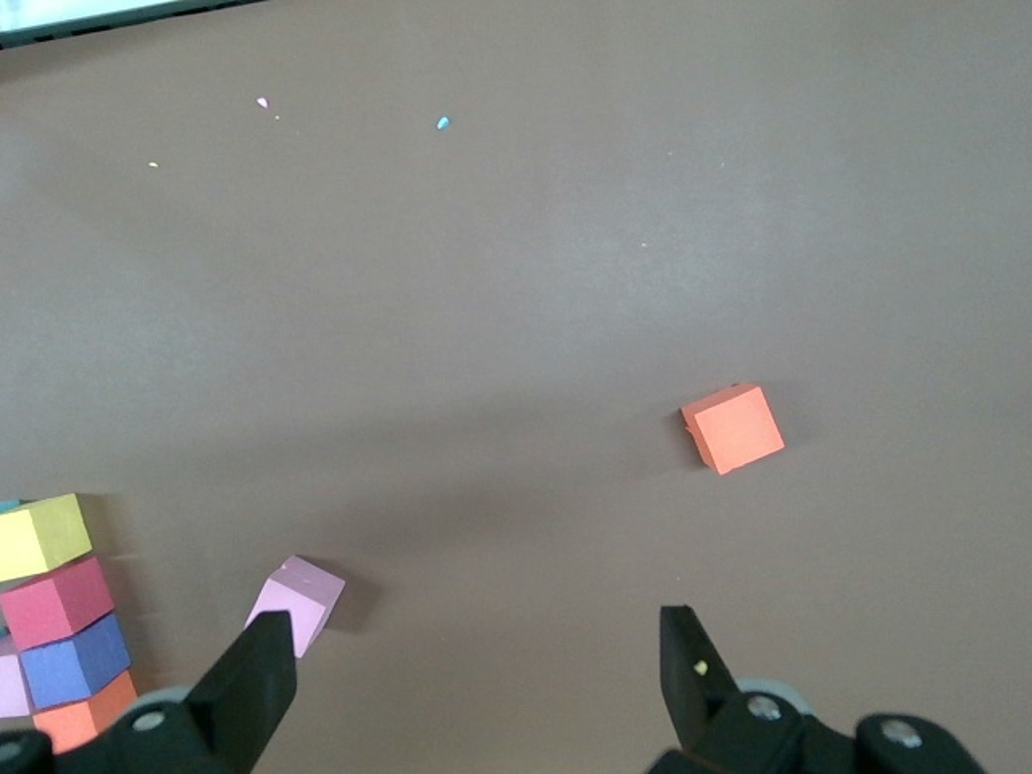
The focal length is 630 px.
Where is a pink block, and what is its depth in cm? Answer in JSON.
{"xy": [302, 589], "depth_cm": 58.9}
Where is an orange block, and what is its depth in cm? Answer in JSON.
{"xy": [732, 428], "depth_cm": 54.1}
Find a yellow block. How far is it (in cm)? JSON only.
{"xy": [44, 536], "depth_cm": 59.6}
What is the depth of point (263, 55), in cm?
59.1
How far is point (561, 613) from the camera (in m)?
0.630
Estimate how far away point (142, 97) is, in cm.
60.2
